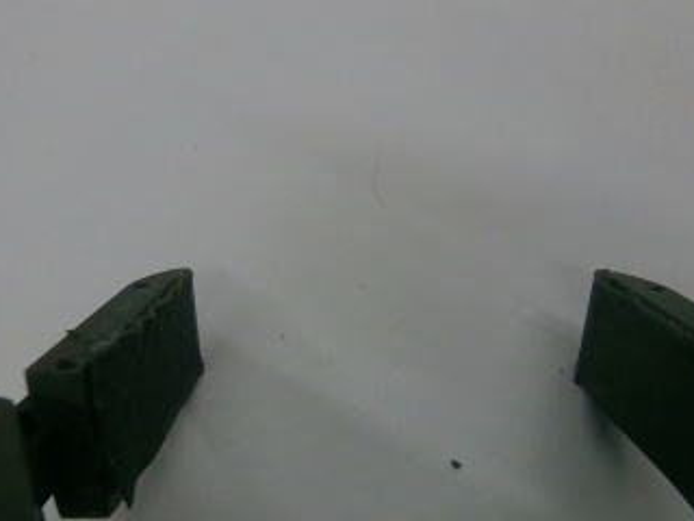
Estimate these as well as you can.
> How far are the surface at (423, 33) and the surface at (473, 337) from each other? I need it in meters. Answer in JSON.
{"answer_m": 0.111}
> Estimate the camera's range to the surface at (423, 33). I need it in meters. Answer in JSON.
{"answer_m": 0.170}
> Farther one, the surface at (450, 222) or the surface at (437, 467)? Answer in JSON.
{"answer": "surface at (450, 222)"}
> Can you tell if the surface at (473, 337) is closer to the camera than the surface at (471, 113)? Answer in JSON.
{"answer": true}
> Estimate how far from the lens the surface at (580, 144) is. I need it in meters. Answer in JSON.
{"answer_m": 0.151}
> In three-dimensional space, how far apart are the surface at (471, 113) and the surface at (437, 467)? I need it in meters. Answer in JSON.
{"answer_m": 0.109}
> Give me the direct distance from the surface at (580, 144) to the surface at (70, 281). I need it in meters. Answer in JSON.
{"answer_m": 0.162}
